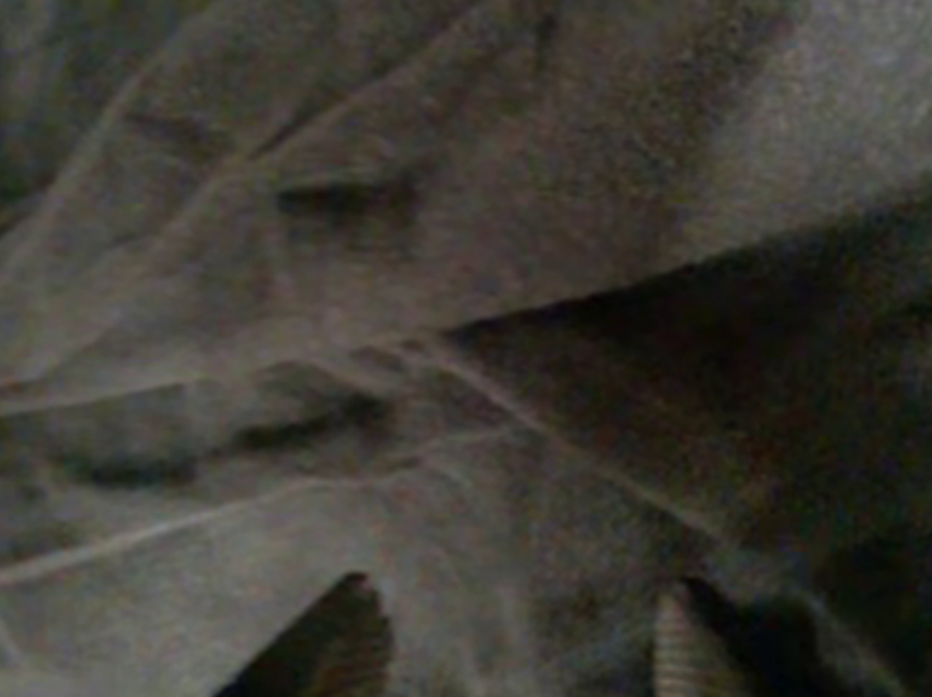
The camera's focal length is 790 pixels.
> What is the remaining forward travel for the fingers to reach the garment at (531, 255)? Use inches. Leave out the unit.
1.2
